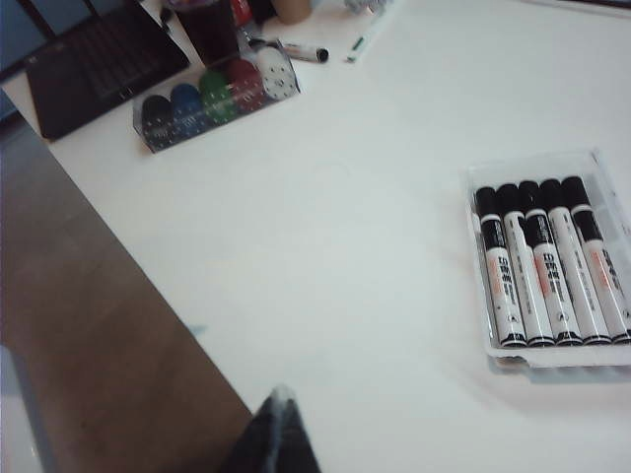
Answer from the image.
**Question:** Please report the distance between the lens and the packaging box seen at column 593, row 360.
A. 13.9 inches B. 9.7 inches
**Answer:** B. 9.7 inches

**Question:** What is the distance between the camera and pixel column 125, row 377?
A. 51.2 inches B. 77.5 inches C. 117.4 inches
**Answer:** A. 51.2 inches

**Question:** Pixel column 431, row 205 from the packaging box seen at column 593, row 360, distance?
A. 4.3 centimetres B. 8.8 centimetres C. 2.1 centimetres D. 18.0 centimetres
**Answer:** D. 18.0 centimetres

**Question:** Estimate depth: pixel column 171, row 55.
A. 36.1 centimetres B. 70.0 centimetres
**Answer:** B. 70.0 centimetres

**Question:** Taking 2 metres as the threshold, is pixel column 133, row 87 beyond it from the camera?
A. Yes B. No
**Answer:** B. No

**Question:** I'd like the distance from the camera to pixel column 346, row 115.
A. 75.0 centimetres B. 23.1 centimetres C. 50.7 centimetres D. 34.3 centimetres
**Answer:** C. 50.7 centimetres

